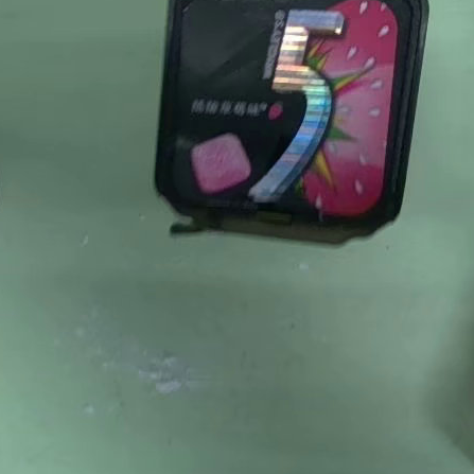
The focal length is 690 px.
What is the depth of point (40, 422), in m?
0.217
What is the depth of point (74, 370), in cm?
21.3
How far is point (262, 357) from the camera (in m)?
0.202
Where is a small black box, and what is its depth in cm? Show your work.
Position in the image: (291, 99)
Opposite edges: (160, 94), (415, 113)
Size in pixels = sqrt((415 - 160)^2 + (113 - 94)^2) = 256 px
Real size ≈ 4.1 cm
Depth = focal length * real size / size in pixels = 690 * 4.1 / 256 = 11.1 cm
